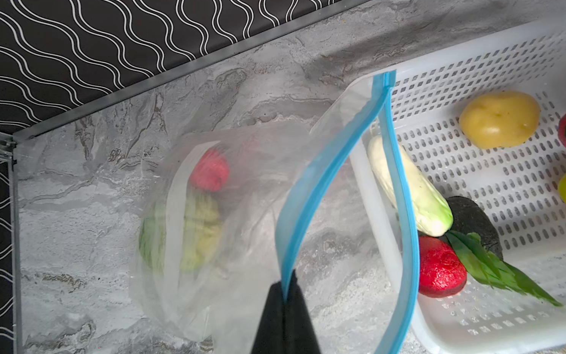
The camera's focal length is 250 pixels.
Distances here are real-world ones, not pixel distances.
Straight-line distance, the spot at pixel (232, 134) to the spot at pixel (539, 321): 0.39 meters.
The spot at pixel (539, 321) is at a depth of 0.22 meters.
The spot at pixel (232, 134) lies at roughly 0.40 meters from the camera.
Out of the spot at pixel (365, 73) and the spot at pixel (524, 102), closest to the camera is the spot at pixel (524, 102).
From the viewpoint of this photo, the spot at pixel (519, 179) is 0.33 meters away.
